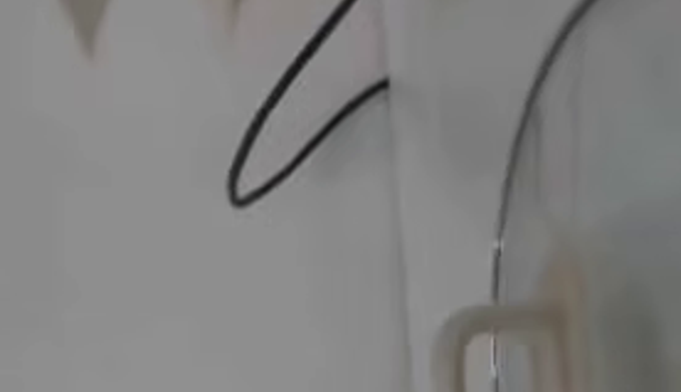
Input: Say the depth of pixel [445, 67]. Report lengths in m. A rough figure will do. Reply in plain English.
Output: The distance from the camera to pixel [445, 67] is 0.47m.
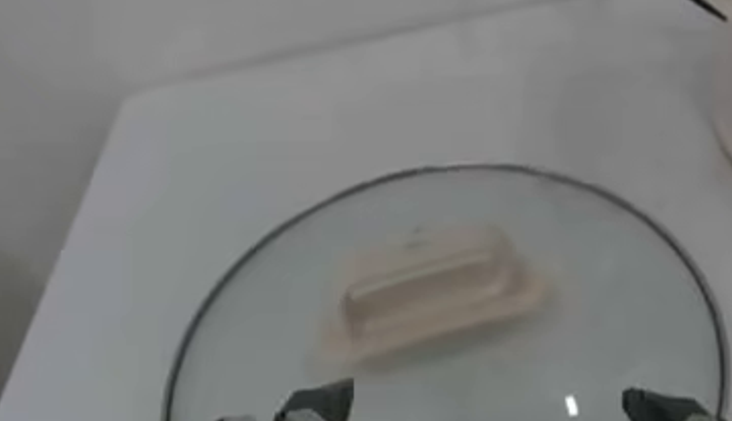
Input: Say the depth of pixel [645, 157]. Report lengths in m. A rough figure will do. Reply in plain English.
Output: The distance from the camera to pixel [645, 157] is 0.42m.
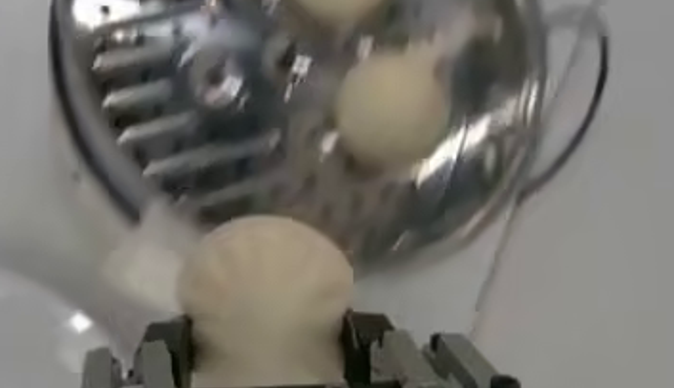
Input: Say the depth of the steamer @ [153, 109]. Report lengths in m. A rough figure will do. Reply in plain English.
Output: The distance from the camera to the steamer @ [153, 109] is 0.37m.
